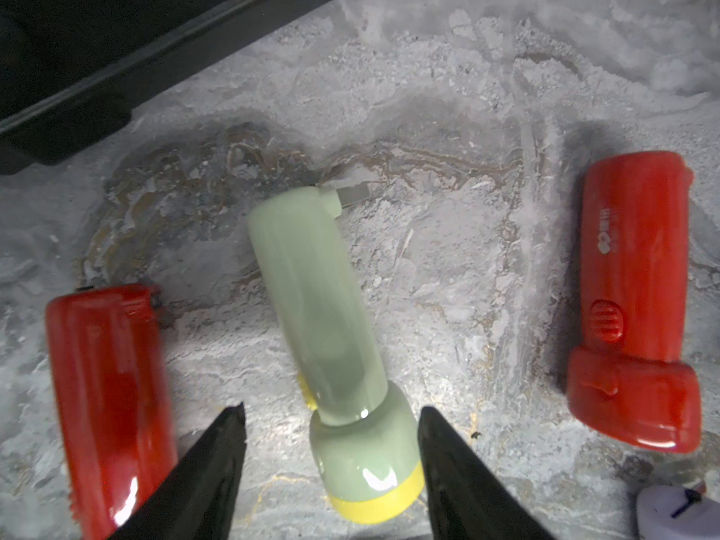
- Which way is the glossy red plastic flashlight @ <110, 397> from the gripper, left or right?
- left
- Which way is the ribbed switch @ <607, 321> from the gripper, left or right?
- right
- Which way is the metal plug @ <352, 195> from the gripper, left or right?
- right
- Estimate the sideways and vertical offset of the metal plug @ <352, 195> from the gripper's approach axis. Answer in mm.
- right: 10 mm, up: 45 mm
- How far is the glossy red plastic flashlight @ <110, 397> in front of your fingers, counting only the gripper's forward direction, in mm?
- 15 mm
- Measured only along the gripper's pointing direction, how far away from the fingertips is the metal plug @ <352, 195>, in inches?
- 3.3 in
